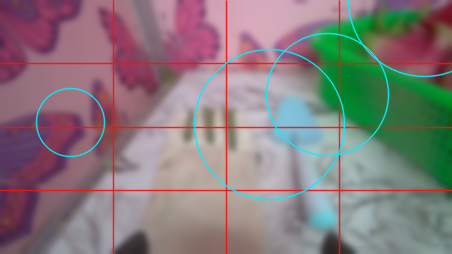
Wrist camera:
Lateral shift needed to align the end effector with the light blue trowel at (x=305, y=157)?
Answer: It's 8.8cm right.
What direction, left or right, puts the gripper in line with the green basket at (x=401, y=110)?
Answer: I'm going with right.
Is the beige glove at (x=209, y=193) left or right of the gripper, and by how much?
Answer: Approximately 3.0cm left.
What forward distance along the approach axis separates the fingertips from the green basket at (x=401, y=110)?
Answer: 13.8cm forward.
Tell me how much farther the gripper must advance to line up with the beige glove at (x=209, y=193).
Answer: About 9.9cm.
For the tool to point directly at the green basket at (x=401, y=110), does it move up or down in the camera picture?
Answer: Move the hand up.
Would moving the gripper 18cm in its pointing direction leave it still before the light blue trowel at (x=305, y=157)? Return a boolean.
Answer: False
